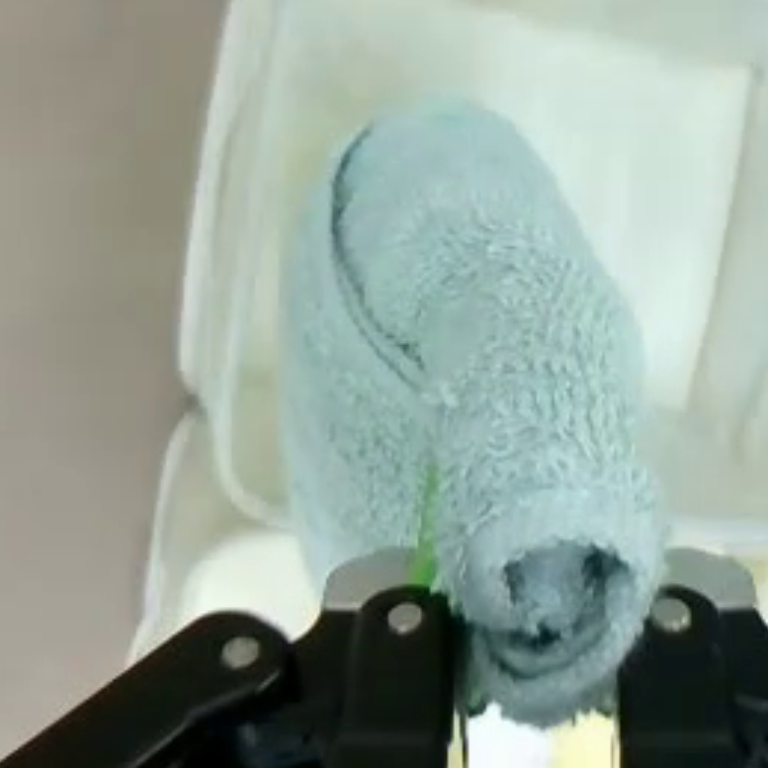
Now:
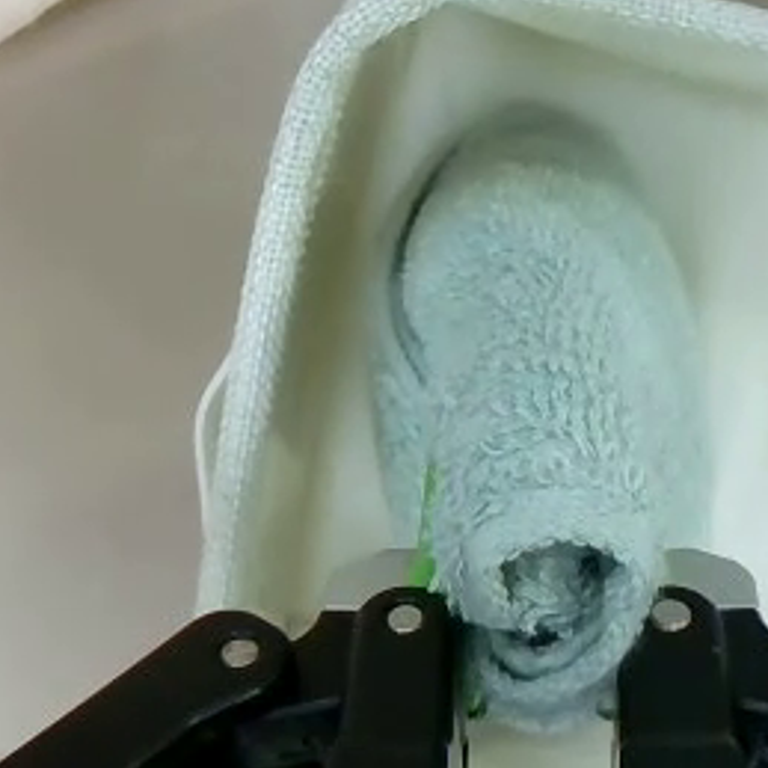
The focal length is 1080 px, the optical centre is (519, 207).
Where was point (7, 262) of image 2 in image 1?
[16, 130]
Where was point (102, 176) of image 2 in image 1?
[86, 67]
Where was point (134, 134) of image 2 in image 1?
[108, 38]
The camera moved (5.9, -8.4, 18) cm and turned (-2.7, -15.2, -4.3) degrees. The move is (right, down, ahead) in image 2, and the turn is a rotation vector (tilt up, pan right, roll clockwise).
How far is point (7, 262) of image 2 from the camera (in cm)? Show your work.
In image 1: (16, 130)
Lens distortion: too large to triangulate
Depth ≈ 30.0 cm
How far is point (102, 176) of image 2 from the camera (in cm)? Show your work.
In image 1: (86, 67)
Lens distortion: too large to triangulate
Depth ≈ 29.6 cm
